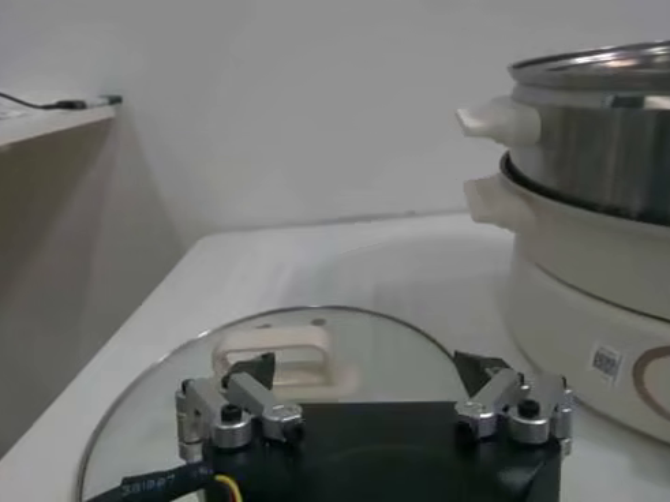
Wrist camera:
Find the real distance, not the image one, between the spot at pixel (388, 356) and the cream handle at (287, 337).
108 millimeters
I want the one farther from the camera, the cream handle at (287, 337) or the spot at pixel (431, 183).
The spot at pixel (431, 183)
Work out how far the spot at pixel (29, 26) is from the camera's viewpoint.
635 millimeters
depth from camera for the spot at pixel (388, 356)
378 millimeters
